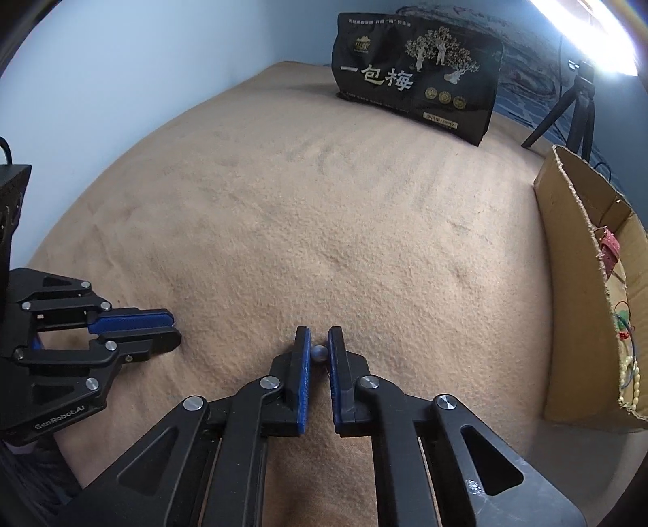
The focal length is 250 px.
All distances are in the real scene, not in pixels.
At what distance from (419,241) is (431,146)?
0.147 meters

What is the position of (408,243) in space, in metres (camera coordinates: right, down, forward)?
(0.060, -0.017, 0.159)

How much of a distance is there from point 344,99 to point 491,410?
1.328 ft

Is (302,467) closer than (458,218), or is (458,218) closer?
(302,467)

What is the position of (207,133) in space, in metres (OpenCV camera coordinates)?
(-0.153, -0.186, 0.282)

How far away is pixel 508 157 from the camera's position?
22.9cm

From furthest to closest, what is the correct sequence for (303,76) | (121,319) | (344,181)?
(303,76) > (344,181) > (121,319)

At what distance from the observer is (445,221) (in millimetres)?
169

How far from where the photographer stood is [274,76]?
0.419 metres

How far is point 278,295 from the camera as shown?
0.146 metres

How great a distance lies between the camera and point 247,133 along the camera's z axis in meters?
0.266

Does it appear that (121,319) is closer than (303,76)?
Yes

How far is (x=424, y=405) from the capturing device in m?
0.070

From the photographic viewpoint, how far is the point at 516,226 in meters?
0.164

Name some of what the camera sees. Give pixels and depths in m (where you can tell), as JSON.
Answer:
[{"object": "cardboard box", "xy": [567, 259]}, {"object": "grey bead", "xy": [319, 353], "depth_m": 0.119}]

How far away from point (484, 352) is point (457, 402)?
0.072 metres

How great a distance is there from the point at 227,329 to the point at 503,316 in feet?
0.564

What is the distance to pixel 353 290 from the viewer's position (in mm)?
144
